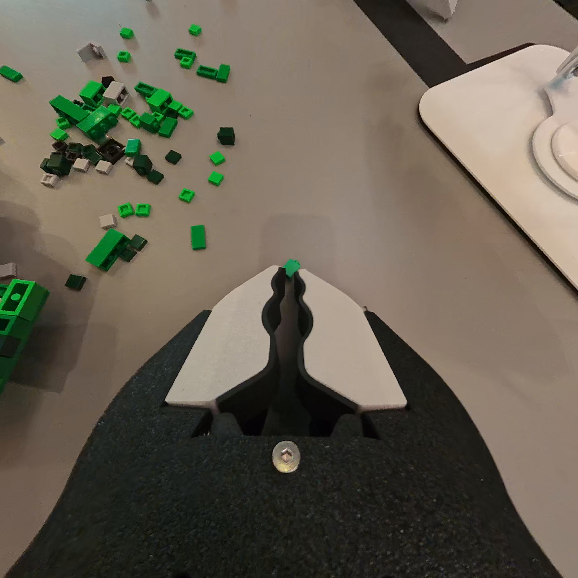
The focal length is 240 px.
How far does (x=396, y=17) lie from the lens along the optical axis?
0.750ft

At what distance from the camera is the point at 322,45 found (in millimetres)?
215

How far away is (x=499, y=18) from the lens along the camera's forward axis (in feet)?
0.767

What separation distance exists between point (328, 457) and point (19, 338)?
0.139m

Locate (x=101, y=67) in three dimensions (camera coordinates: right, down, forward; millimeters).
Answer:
(-152, -180, 197)

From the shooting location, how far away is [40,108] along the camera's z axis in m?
0.183

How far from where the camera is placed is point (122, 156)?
173mm

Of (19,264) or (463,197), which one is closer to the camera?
(19,264)

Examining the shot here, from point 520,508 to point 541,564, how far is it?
0.416 ft

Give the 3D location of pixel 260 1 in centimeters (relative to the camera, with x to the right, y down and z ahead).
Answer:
(-2.7, -27.0, 22.8)

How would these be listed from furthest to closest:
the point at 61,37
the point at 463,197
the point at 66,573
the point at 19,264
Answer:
the point at 61,37 → the point at 463,197 → the point at 19,264 → the point at 66,573

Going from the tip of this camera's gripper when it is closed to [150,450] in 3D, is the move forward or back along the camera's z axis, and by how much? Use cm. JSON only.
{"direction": "back", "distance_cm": 9.0}

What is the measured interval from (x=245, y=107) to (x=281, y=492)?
235mm

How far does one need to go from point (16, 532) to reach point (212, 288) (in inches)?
5.62

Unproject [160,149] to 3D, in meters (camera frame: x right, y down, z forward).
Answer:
(-0.094, -0.102, 0.177)

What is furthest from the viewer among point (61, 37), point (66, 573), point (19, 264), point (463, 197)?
point (61, 37)

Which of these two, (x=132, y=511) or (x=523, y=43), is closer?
(x=132, y=511)

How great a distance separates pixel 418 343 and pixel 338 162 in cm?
13.6

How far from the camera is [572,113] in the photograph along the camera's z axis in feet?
0.622

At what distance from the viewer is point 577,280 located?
0.506 feet

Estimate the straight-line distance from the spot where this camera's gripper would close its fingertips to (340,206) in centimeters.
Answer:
6.4

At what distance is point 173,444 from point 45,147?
0.767 ft

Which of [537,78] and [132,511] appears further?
[537,78]

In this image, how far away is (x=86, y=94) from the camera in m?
0.178

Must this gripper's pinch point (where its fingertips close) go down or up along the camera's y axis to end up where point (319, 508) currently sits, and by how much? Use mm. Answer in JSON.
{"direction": "down", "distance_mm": 48}

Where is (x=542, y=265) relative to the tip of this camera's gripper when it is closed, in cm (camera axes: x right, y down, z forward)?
(16.7, -0.6, 1.7)

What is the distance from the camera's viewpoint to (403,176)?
0.582ft
